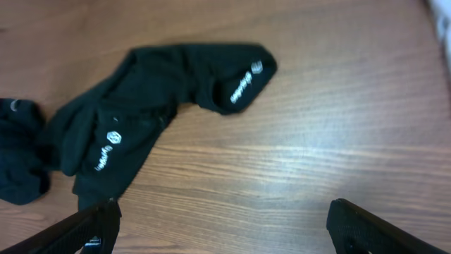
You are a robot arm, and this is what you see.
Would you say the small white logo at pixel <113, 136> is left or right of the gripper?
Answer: Aligning the TCP with the small white logo at pixel <113, 136> requires a shift to the left.
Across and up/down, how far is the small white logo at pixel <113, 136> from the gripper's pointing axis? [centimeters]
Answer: The sideways and vertical offset from the gripper's axis to the small white logo at pixel <113, 136> is 19.8cm to the left and 11.5cm down.
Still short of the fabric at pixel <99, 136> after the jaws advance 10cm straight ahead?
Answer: Yes.
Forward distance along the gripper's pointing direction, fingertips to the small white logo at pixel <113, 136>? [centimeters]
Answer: Moving straight along its axis, the tool tip reaches the level of the small white logo at pixel <113, 136> after 29.0cm.
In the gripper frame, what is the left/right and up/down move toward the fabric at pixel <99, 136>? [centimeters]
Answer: To center the fabric at pixel <99, 136> on the tool axis, the gripper moves 22.8cm to the left and 11.9cm down.
